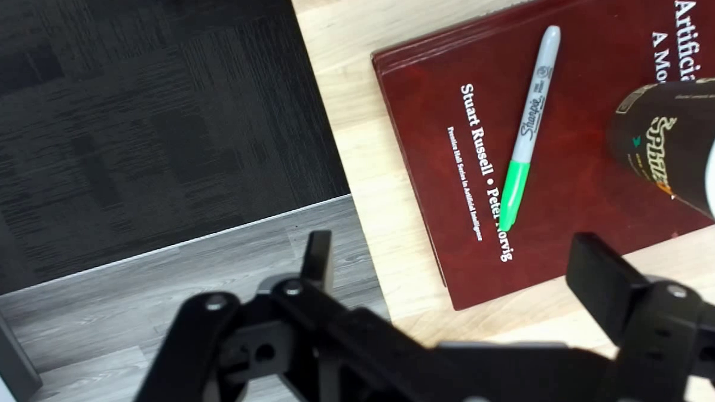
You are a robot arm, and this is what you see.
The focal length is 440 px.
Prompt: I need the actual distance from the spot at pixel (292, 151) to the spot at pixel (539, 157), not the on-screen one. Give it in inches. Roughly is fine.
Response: That's roughly 39 inches.

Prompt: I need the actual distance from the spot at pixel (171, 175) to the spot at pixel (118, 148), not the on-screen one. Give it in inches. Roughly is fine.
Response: That's roughly 6 inches.

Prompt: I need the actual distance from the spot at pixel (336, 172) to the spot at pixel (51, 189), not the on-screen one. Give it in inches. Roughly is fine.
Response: That's roughly 31 inches.

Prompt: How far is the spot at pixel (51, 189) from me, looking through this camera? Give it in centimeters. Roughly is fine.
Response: About 125 centimeters from the camera.

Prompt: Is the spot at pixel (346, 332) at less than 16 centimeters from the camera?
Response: yes

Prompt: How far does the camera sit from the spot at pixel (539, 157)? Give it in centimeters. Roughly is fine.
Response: 31 centimeters.

